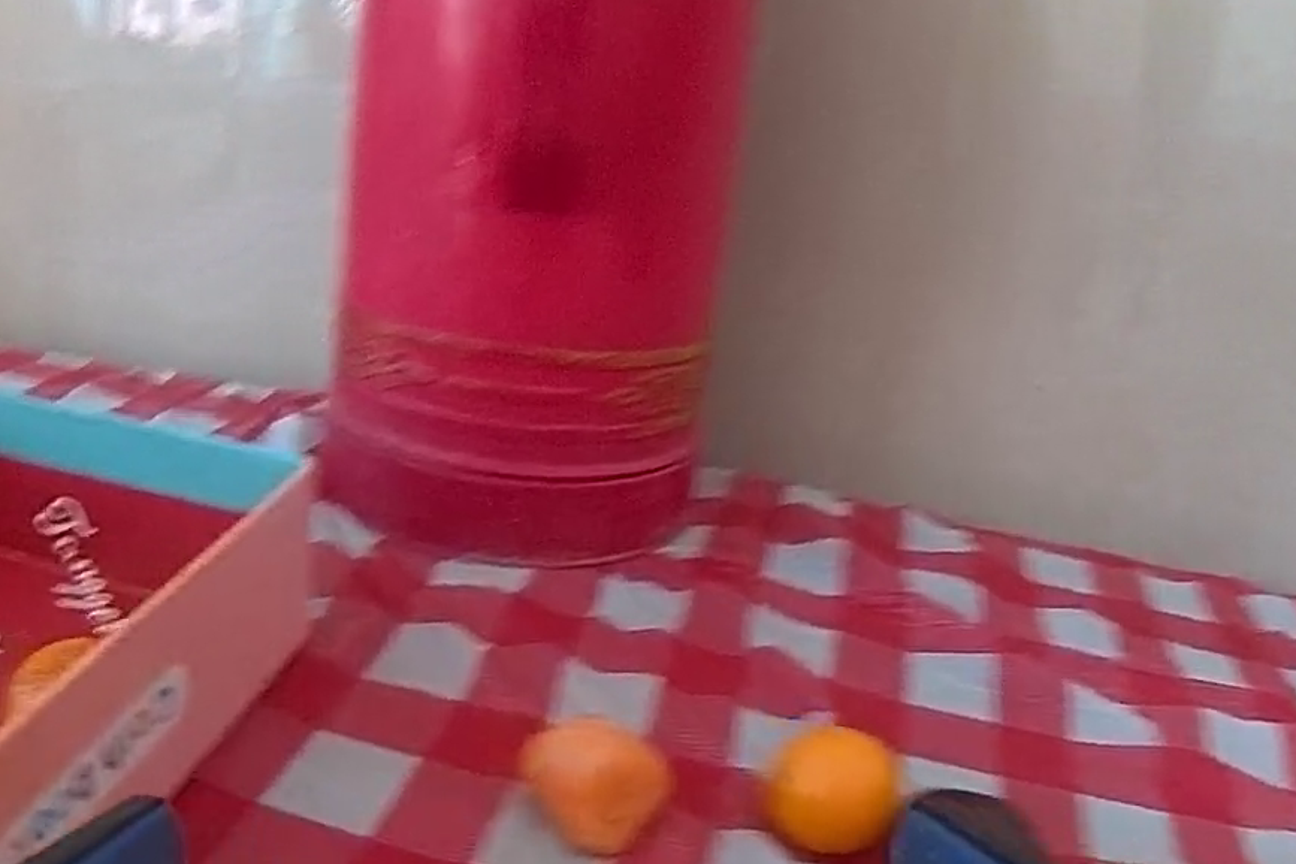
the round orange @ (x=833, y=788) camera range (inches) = 10.0
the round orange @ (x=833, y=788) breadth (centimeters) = 3.4
